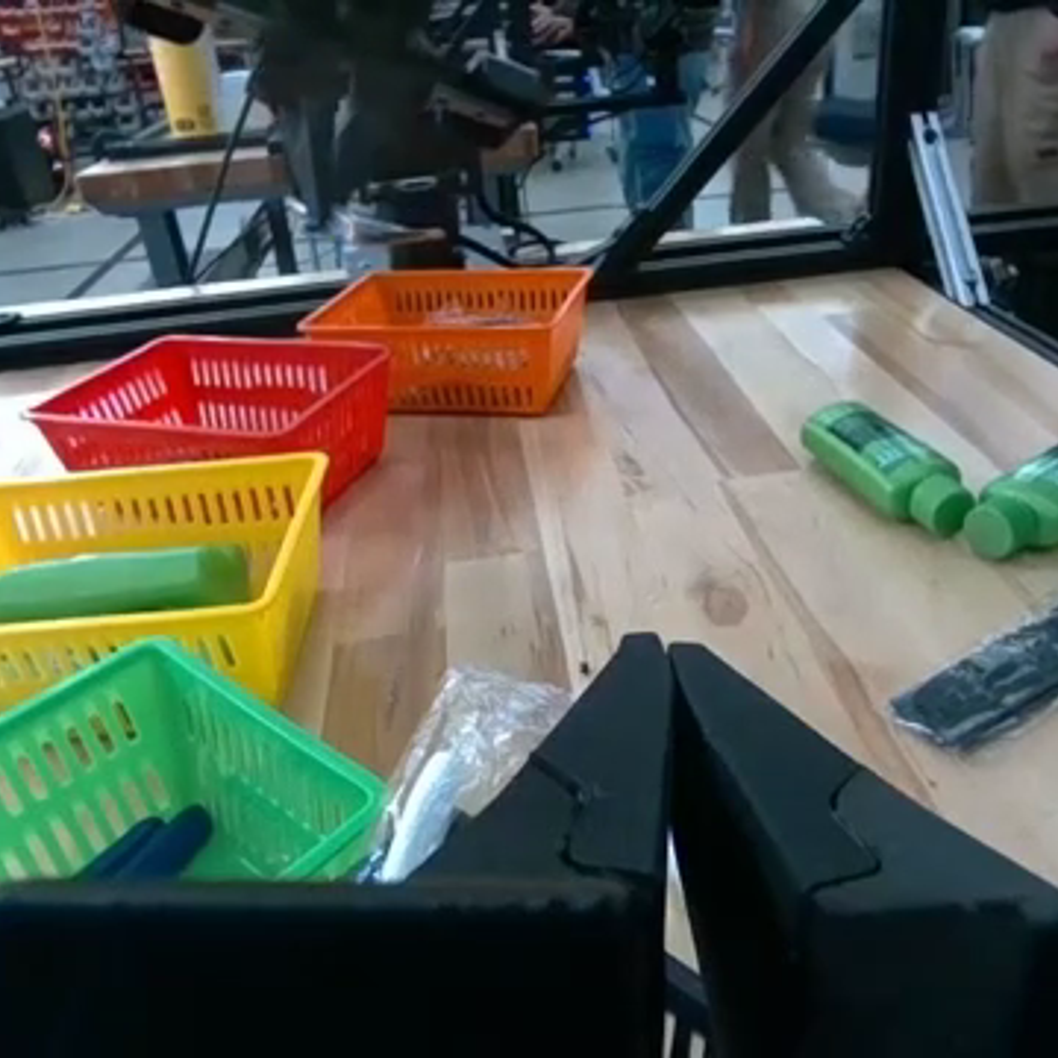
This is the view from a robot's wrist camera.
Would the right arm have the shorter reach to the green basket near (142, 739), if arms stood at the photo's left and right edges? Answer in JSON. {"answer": "no"}
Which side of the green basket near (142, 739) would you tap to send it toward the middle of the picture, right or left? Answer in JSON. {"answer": "left"}
